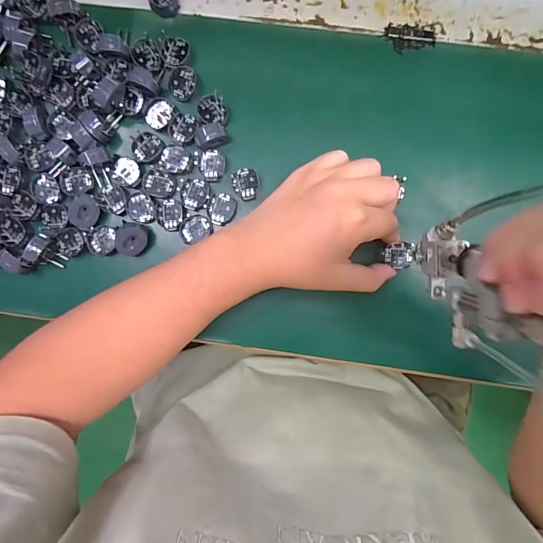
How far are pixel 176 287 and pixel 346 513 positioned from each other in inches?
7.79

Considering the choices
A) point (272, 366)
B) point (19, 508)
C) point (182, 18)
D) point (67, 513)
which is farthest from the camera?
point (272, 366)

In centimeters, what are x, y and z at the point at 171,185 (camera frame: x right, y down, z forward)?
(-9.1, -7.8, 33.8)

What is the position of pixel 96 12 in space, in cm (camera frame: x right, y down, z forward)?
(-15.9, -23.5, 32.6)

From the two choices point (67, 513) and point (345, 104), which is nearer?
point (67, 513)

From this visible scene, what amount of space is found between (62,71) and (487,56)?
381 millimetres

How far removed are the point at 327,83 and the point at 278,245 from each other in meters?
0.162

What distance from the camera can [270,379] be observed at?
0.396 m

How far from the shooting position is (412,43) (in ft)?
1.107

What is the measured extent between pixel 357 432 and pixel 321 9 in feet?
1.234

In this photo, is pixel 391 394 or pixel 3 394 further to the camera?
pixel 391 394

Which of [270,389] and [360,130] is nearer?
[360,130]

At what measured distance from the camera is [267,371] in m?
0.407

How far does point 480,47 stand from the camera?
339 millimetres

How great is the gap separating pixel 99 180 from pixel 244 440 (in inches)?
10.20

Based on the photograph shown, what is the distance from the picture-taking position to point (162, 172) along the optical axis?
13.21 inches

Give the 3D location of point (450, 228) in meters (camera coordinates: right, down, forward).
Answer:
(0.120, -0.029, 0.264)

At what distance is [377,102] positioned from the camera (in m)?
0.341

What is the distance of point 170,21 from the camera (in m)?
0.334

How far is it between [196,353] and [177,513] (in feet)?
0.697

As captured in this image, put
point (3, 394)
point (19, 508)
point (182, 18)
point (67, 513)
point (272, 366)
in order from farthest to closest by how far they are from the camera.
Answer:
point (272, 366) > point (182, 18) > point (3, 394) > point (67, 513) > point (19, 508)

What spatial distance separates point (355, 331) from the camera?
364mm

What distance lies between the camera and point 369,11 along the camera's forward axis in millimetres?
336
